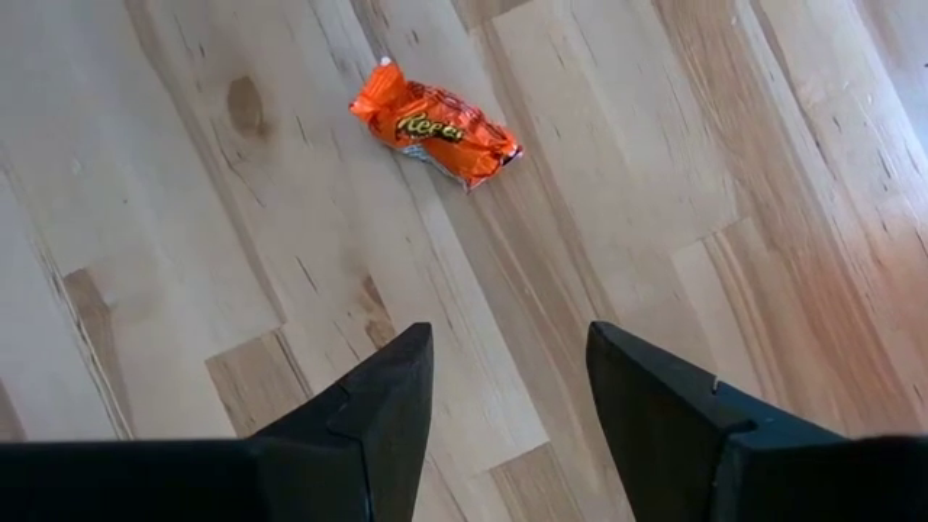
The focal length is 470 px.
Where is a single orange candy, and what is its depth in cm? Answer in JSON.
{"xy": [434, 138], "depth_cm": 20.4}
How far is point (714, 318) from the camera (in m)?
0.223
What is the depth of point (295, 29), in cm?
22.3
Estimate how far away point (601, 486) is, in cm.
22.0
